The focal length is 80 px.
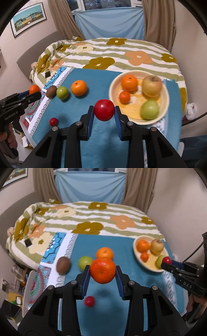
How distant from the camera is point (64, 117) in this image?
24.3cm

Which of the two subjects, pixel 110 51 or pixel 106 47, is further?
pixel 106 47

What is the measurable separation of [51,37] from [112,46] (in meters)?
1.210

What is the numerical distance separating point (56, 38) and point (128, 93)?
1.726 metres

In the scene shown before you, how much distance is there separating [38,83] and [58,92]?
759mm

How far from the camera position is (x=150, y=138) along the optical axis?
5.2cm

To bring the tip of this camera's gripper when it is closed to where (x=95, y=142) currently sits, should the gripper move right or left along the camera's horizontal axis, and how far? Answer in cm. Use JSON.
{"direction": "left", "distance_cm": 2.3}

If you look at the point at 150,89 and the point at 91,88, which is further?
the point at 91,88

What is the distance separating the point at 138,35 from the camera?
109.5 centimetres

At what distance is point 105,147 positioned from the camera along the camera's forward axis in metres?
0.170

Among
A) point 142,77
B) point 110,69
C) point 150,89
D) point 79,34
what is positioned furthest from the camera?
point 79,34

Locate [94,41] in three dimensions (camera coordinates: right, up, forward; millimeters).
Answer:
(-151, 728, 1067)

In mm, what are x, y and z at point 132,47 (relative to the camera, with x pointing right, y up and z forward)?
(336, 477, 802)

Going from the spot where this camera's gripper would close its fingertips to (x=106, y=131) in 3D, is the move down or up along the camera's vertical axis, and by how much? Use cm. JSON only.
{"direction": "down", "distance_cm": 8.5}

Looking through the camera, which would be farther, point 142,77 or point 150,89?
point 142,77

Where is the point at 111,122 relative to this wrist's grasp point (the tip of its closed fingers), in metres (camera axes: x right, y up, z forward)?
(0.020, -0.063, 0.084)

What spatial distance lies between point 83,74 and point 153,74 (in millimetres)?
521

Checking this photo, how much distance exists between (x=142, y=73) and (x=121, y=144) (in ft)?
0.836

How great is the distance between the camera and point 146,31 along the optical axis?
91.1 centimetres

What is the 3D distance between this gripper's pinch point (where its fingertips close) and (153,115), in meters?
0.133

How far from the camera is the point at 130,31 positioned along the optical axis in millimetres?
1085

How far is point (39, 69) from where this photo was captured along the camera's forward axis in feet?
2.674

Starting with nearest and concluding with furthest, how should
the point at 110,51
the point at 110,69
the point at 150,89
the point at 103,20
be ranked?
the point at 150,89
the point at 110,69
the point at 110,51
the point at 103,20

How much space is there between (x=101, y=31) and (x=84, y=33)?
382 millimetres

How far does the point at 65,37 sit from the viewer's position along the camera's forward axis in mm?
1352

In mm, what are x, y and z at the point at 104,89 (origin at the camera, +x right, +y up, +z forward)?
(2, -5, 290)

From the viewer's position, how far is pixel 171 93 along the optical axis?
22.0 cm
